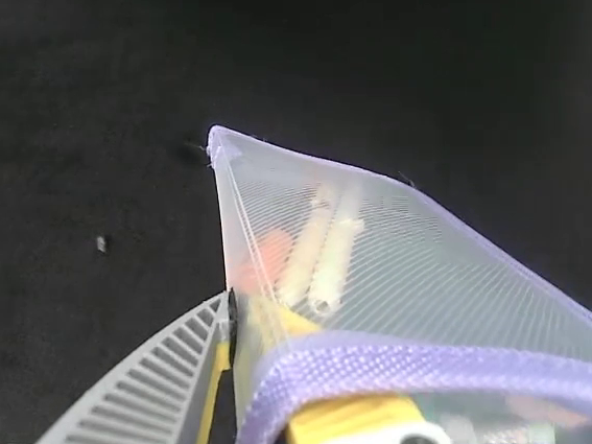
Operator: i need the depth for point [192, 260]
Roughly is fine.
Robot: Around 27 cm.
Operator: I'd like the distance from the camera to point [571, 248]. Roughly is fine.
Robot: Around 33 cm.
Operator: I want to know how far point [134, 348] is from the camera. Roughly is fine.
Robot: Around 26 cm.
Operator: Work out how far point [53, 417] is from the camera's viewpoint. Roughly is fine.
Robot: Around 25 cm.
Operator: What's the depth to point [207, 102]? Roughly is fine.
Robot: Around 28 cm.
Operator: What distance separates point [121, 150] from the camera? Roughly is fine.
Robot: Around 27 cm.
Operator: Tell me the distance from the camera to point [408, 376]. Roughly is fine.
Robot: Around 9 cm.
Operator: distance between point [207, 102] and point [571, 248]? Roughly is fine.
Robot: Around 26 cm.
